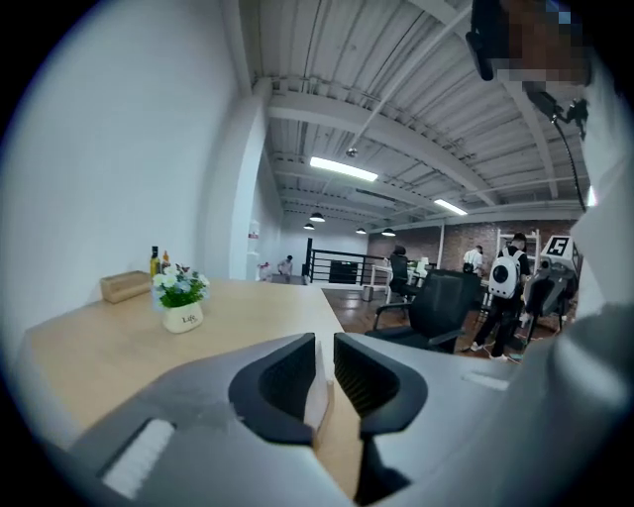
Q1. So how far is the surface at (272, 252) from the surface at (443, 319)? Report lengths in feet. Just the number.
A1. 13.8

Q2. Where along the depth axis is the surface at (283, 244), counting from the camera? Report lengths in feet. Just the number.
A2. 15.0

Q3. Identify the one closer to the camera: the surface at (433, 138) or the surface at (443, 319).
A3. surface at (443, 319)

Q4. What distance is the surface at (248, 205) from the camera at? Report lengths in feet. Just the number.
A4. 5.0

